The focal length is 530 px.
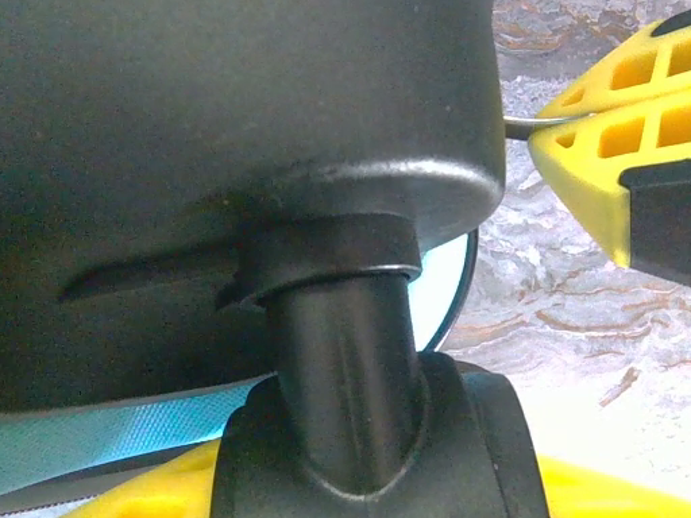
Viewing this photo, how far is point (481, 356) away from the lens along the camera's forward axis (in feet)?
0.783

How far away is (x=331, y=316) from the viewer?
64 millimetres

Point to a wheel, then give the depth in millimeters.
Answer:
[373, 494], 61 millimeters

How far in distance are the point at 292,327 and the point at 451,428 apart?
0.94 inches

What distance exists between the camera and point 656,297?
0.237 m

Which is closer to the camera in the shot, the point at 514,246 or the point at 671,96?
the point at 671,96

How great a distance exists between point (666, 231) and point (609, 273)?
0.138 m

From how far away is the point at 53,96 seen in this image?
0.056 meters

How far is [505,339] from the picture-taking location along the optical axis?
9.40 inches

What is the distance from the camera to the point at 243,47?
58 mm

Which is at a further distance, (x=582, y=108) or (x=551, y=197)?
(x=551, y=197)

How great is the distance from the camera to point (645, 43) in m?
0.126

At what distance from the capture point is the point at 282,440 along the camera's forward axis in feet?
0.226

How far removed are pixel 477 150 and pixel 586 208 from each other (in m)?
0.074

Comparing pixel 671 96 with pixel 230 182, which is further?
pixel 671 96

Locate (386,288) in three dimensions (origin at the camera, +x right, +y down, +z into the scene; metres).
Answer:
(0.005, 0.004, 0.066)

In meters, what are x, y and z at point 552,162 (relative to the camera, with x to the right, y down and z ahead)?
(0.052, -0.024, 0.131)
